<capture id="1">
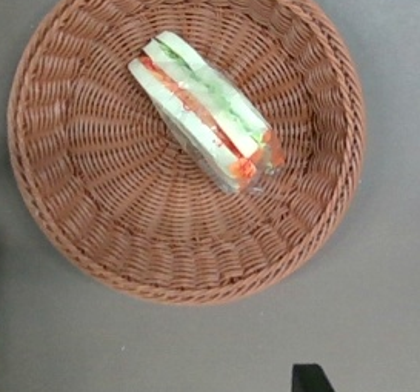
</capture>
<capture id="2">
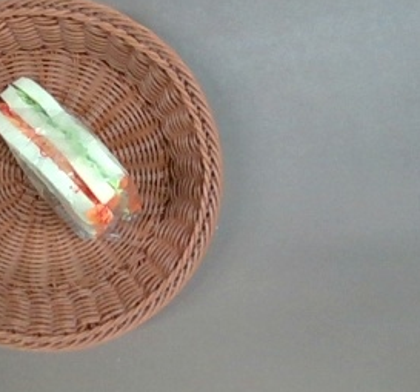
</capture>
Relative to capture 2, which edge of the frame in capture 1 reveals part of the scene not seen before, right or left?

Left.

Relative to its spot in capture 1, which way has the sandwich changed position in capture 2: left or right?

Left.

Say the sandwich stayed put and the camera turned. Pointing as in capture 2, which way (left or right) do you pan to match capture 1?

Left.

